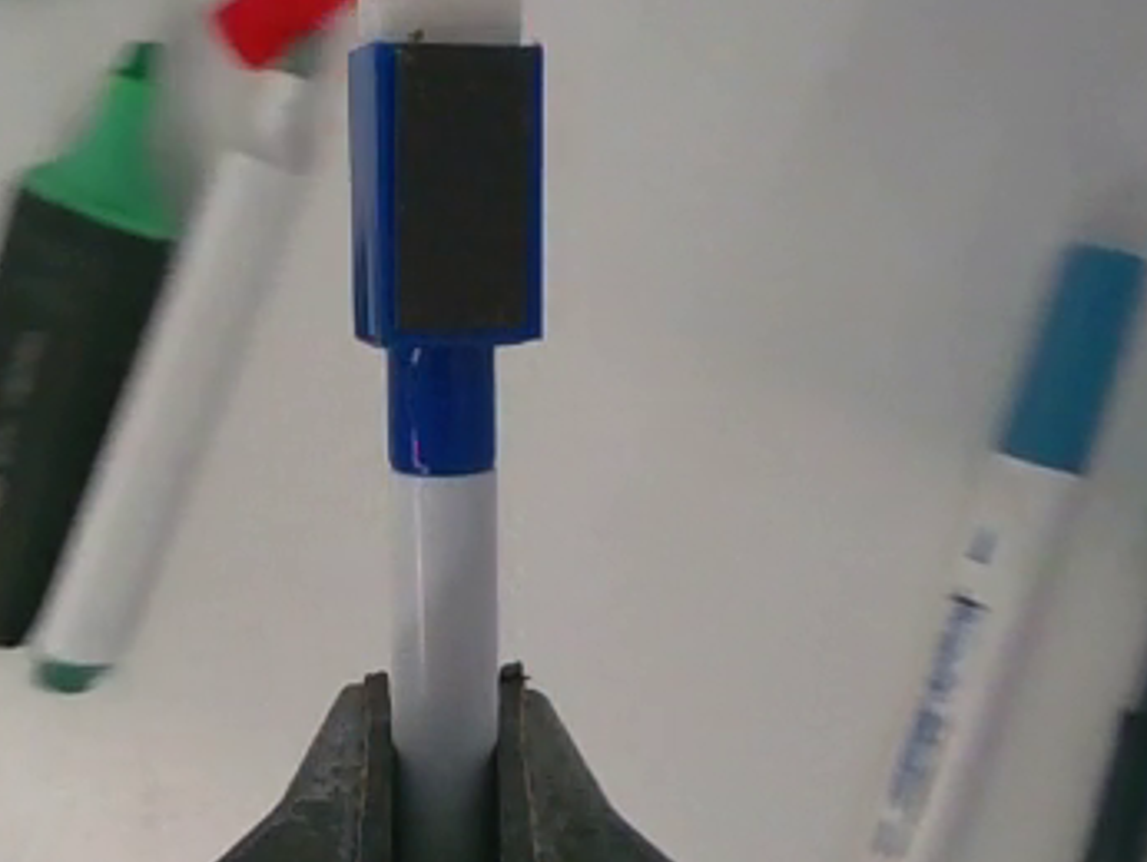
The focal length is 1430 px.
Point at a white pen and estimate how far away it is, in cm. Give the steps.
Location: (233, 240)
Endpoints: (61, 690), (311, 44)
Size in pixels = √((311 − 61)² + (690 − 44)²) = 693 px
Physical size ≈ 11.1 cm
Distance from the camera = focal length × physical size ÷ size in pixels = 1430 × 11.1 ÷ 693 = 22.9 cm
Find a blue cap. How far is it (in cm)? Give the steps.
Location: (1102, 273)
Endpoints: (1039, 465), (1111, 248)
Size in pixels = √((1111 − 1039)² + (465 − 248)²) = 229 px
Physical size ≈ 3.1 cm
Distance from the camera = focal length × physical size ÷ size in pixels = 1430 × 3.1 ÷ 229 = 19.4 cm
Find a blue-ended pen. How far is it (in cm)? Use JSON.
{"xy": [439, 67], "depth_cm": 10.6}
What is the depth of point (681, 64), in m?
0.21
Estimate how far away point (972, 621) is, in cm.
20.2
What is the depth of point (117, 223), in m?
0.22
